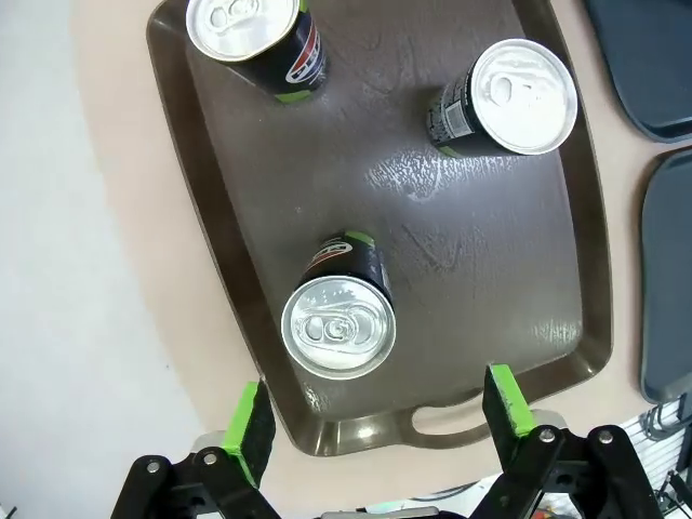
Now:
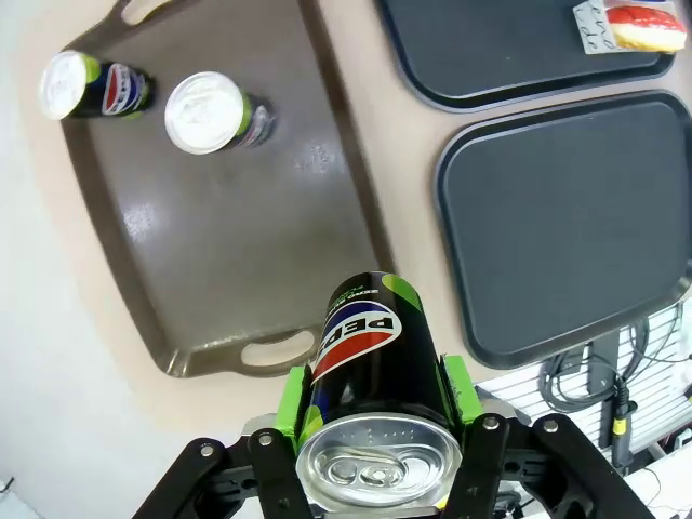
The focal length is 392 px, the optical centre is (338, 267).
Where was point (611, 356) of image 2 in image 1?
out of view
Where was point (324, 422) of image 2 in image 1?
moved
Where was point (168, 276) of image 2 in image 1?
hidden
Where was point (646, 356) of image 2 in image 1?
out of view
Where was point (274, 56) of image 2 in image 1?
hidden
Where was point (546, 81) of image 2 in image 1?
out of view
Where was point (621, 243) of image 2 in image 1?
out of view
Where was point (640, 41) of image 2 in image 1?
out of view
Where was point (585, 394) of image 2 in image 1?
[675, 420]
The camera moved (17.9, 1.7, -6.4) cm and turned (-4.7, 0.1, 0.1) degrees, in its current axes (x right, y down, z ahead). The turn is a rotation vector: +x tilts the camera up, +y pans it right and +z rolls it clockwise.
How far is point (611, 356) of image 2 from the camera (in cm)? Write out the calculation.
Same point in image 1: out of view, so can't triangulate
Depth by eye: about 51.4 cm
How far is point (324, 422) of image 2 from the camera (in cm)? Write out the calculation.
Same point in image 1: it moved, so can't triangulate
Depth by eye: about 10.8 cm
